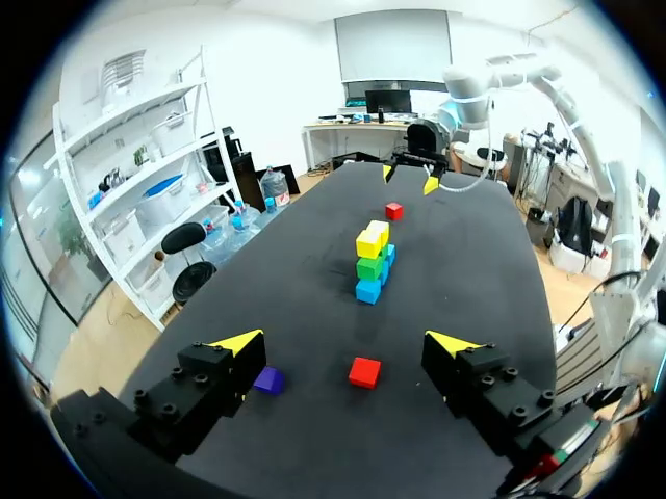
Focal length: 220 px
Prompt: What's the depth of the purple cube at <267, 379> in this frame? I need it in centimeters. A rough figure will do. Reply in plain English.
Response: The purple cube at <267, 379> sits 23 cm from the camera.

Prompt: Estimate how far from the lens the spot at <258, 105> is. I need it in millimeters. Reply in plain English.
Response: From the viewpoint of this photo, the spot at <258, 105> is 1984 mm away.

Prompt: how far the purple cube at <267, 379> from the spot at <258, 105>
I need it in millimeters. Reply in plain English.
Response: The vector from the purple cube at <267, 379> to the spot at <258, 105> has a length of 2731 mm.

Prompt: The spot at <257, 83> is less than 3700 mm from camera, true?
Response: Yes

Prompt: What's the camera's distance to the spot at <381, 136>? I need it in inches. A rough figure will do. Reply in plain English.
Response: The distance between the lens and the spot at <381, 136> is 117 in.

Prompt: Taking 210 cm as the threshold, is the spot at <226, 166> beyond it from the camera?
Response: No

